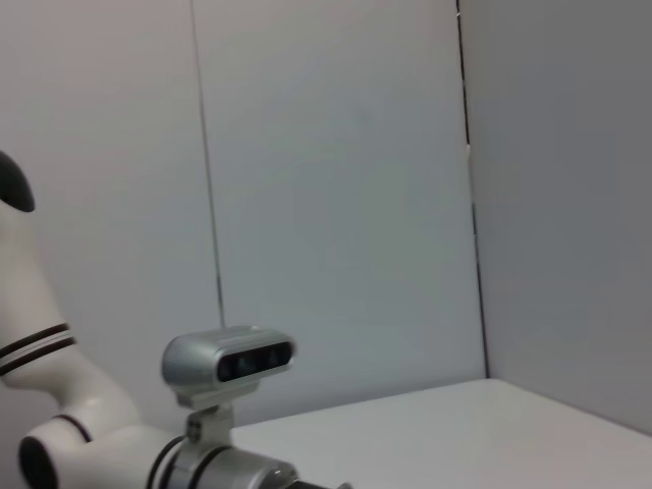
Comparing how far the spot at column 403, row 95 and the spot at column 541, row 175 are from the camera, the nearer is the spot at column 541, row 175.
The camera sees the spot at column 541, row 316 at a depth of 84.1 centimeters.
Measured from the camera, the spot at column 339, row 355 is 91.3 centimeters away.
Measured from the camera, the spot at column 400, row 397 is 90.4 centimeters away.
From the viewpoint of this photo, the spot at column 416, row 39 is 94.4 centimeters away.
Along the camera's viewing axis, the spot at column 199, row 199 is 85.0 centimeters out.
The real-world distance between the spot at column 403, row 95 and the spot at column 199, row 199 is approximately 34.7 centimeters.
